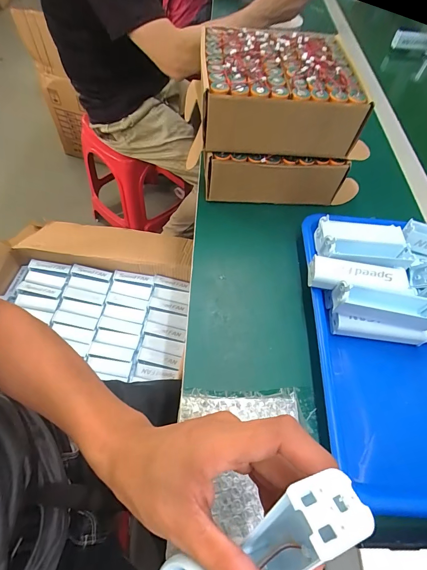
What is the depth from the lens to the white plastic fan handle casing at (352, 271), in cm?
35.0
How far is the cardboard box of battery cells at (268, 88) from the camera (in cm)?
41.2
